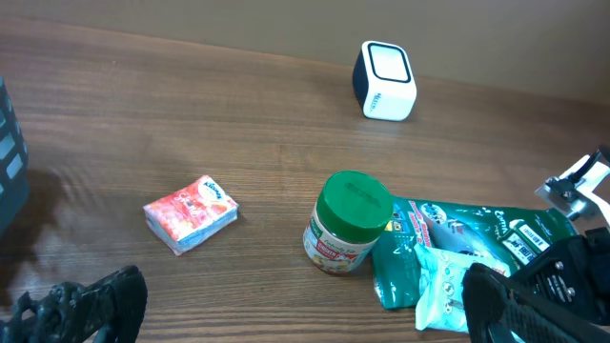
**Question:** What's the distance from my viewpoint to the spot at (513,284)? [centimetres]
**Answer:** About 7.9 centimetres.

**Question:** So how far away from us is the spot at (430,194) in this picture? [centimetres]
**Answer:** About 42.6 centimetres.

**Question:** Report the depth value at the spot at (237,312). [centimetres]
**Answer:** About 26.4 centimetres.

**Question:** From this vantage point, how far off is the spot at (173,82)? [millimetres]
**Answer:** About 477 millimetres.

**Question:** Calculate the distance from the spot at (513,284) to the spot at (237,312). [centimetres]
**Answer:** About 23.5 centimetres.

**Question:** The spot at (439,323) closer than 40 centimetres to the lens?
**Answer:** Yes.

